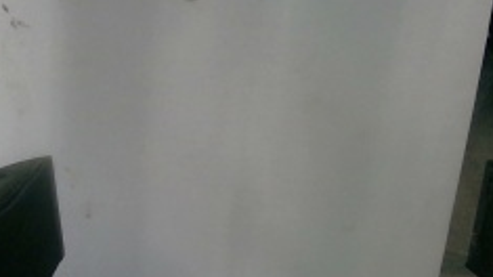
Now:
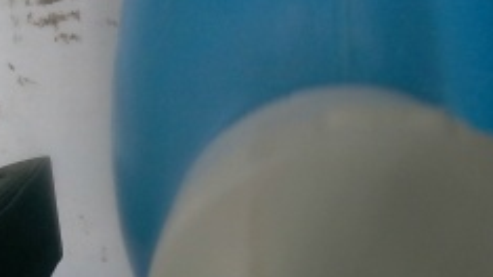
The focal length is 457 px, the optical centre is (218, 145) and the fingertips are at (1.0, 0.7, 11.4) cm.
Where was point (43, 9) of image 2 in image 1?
out of view
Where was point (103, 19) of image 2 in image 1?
out of view
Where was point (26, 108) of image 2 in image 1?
[17, 52]
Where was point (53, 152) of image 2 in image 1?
[43, 99]
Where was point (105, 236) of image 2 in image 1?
[91, 191]
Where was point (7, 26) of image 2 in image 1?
out of view
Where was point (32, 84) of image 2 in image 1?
[25, 28]
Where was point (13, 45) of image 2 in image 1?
out of view
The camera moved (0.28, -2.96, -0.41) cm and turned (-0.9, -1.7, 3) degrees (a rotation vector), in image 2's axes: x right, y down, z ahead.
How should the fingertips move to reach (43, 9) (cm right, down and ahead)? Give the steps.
In image 1: out of view, so can't triangulate
Depth ≈ 24.8 cm
Right of the camera = (x - centre x) × depth / focal length = (43 - 218) × 24.8 / 457 = -9.5 cm
Down from the camera = (y - centre y) × depth / focal length = (9 - 145) × 24.8 / 457 = -7.4 cm
From the fingertips = (right, down, depth) - fingertips = (-9.5, -7.4, 24.8) - (1.0, 0.7, 11.4) = (-10.5, -8.1, 13.4) cm
Would closing now pinch that exact spot? no
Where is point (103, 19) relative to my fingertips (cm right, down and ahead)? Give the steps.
In image 1: out of view, so can't triangulate
Depth ≈ 24.8 cm
Right of the camera = (x - centre x) × depth / focal length = (103 - 218) × 24.8 / 457 = -6.2 cm
Down from the camera = (y - centre y) × depth / focal length = (19 - 145) × 24.8 / 457 = -6.8 cm
From the fingertips = (right, down, depth) - fingertips = (-6.2, -6.8, 24.8) - (1.0, 0.7, 11.4) = (-7.2, -7.5, 13.4) cm
Would closing now pinch that exact spot? no
